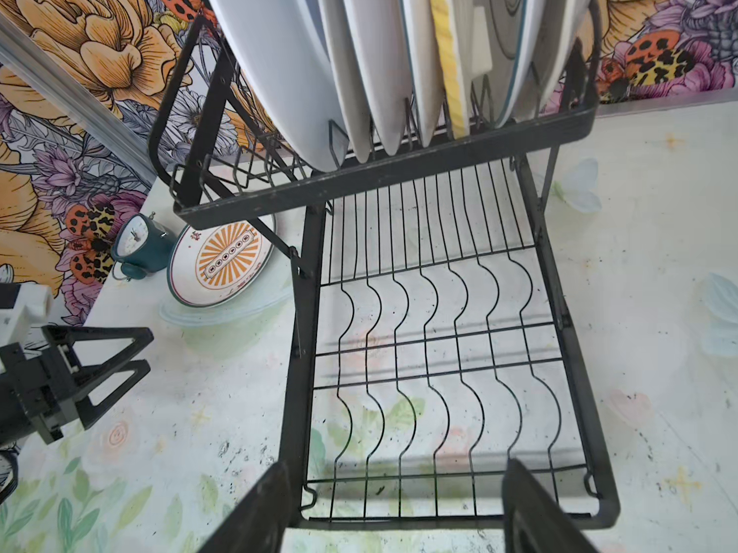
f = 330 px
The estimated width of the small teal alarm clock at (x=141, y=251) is 9.5 centimeters.
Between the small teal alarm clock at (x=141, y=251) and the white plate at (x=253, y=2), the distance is 53.2 centimeters.
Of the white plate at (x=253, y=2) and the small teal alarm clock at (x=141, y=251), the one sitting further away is the small teal alarm clock.
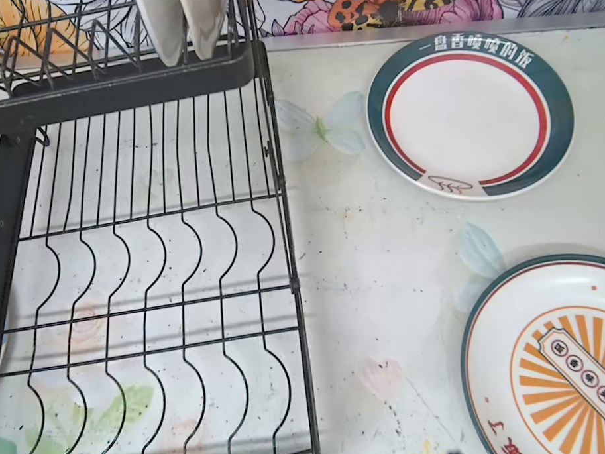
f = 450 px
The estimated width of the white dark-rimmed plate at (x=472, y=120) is 19.9 centimeters.
